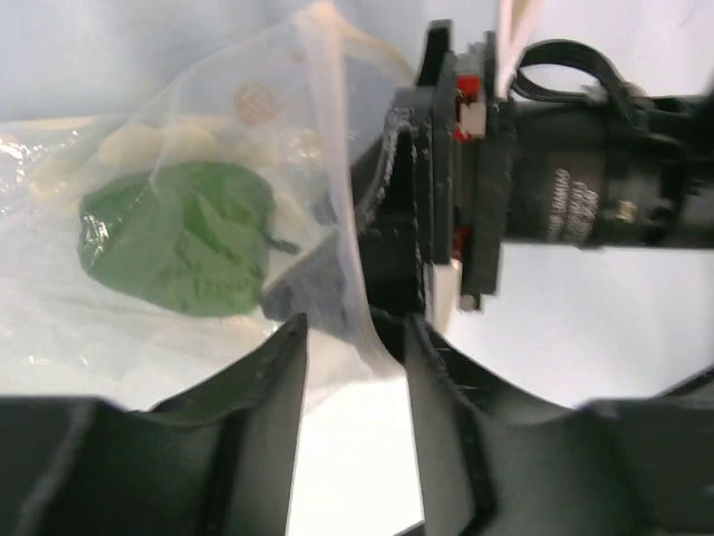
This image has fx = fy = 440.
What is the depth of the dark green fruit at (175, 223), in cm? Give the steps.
Real size ~ 7.7 cm
Edges: (167, 308), (181, 164)
Size in pixels = sqrt((181 - 167)**2 + (308 - 164)**2) = 145 px
Depth = focal length * real size / size in pixels = 440 * 7.7 / 145 = 23.4 cm
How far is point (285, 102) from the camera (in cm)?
24.7
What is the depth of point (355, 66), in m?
0.254
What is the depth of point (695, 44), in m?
0.314
